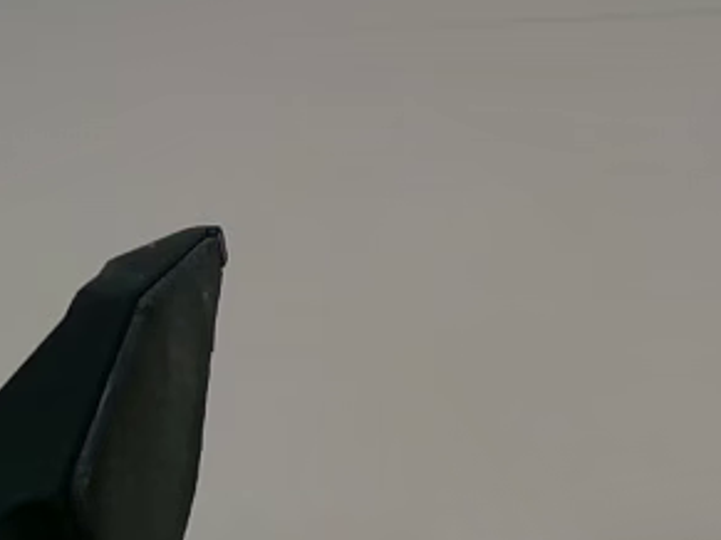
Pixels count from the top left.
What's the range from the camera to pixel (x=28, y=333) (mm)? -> about 276 mm
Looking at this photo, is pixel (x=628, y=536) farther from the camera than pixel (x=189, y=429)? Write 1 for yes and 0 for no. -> 1
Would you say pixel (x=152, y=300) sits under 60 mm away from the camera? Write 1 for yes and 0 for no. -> 0
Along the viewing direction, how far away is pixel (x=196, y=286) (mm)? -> about 116 mm
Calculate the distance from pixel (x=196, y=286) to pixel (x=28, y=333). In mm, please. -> about 176 mm
